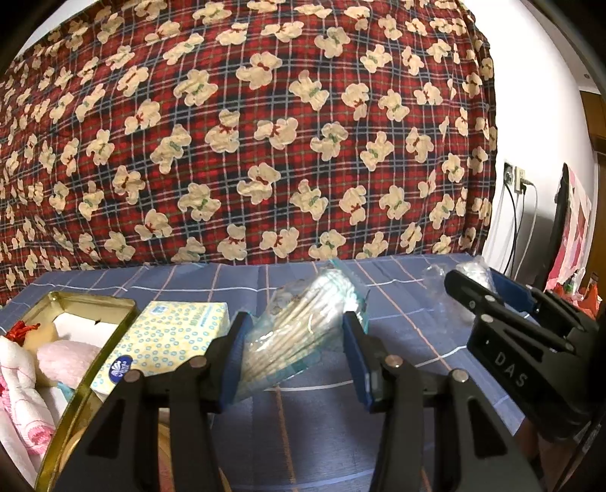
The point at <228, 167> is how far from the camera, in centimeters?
36 cm.
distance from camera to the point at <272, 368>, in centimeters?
10 cm.
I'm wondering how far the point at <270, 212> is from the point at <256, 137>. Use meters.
0.14 m.
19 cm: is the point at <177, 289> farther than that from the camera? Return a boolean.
True
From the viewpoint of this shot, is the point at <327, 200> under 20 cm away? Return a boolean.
False
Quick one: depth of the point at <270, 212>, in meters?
0.41 m.
